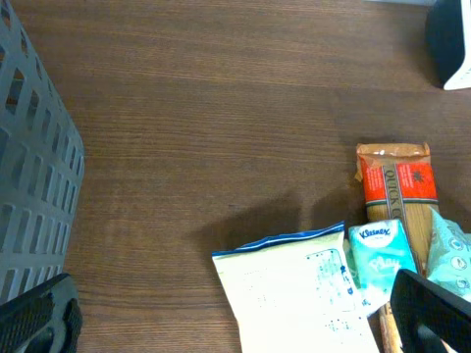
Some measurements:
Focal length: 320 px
Check the distance from my fingertips to the white-and-blue crinkled snack bag at pixel column 456, row 259.
Answer:
It measures 31.0 centimetres.
